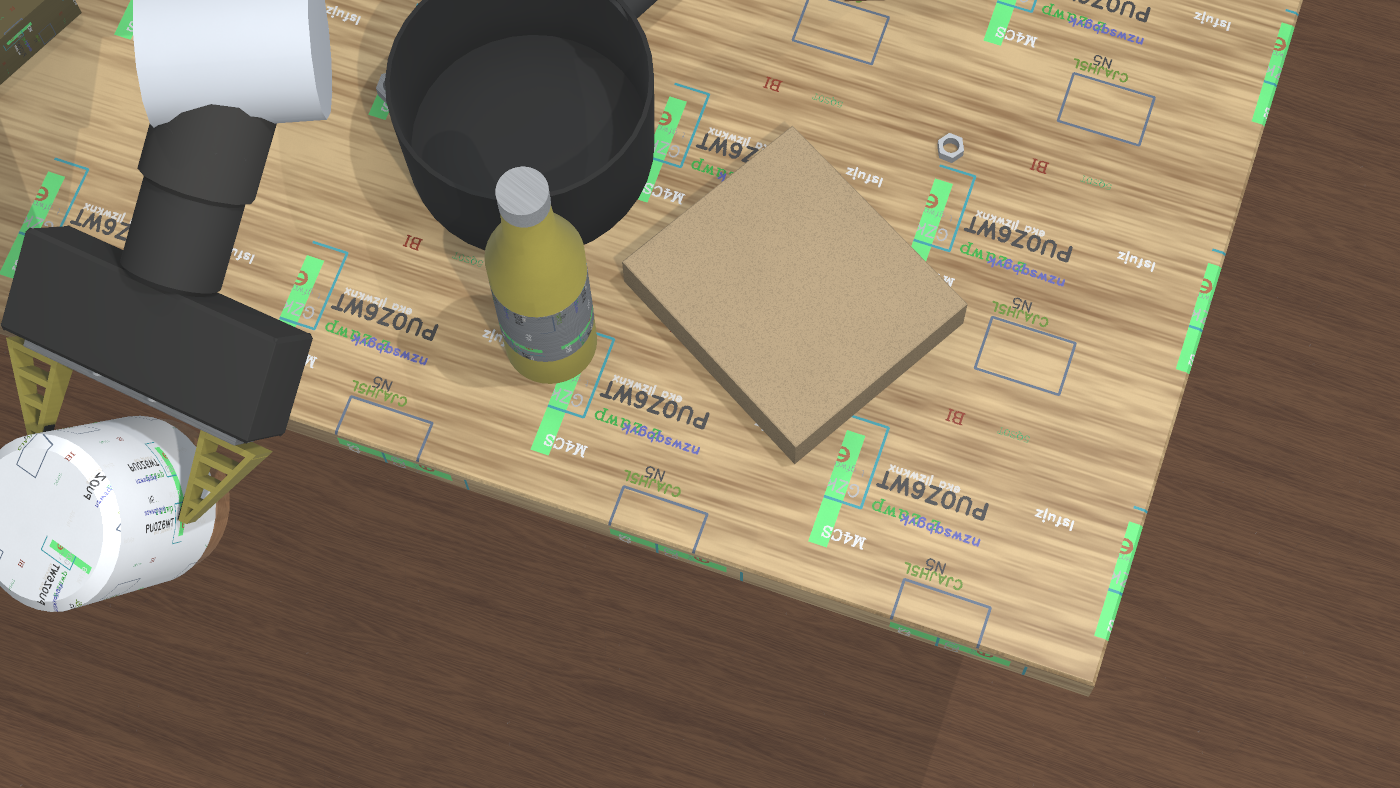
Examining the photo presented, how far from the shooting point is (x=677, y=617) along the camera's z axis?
243.1cm

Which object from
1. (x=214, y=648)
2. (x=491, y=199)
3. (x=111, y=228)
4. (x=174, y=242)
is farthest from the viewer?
(x=214, y=648)

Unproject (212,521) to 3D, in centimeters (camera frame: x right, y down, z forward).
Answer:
(-24.7, 6.5, 128.1)

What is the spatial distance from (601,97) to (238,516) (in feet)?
3.047

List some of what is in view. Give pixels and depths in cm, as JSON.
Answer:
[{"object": "pot", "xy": [524, 107], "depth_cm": 168.8}, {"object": "bottle", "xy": [539, 282], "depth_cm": 148.2}]

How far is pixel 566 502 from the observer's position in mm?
1597

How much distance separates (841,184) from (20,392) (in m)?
0.579

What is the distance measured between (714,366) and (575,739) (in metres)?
0.870

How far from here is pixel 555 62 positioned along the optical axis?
1.700m

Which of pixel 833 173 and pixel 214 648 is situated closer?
pixel 833 173

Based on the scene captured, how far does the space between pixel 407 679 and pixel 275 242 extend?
84.0 cm

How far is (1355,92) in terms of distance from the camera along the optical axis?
2.613 meters

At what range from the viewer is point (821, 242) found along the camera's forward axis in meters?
1.618

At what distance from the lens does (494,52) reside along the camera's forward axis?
1.703m

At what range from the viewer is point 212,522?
4.203 ft

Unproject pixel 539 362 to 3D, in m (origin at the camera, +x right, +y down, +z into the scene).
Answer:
(-0.101, -0.020, 1.589)

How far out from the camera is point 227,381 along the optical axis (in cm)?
121.2

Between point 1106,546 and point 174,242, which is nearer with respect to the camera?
point 174,242
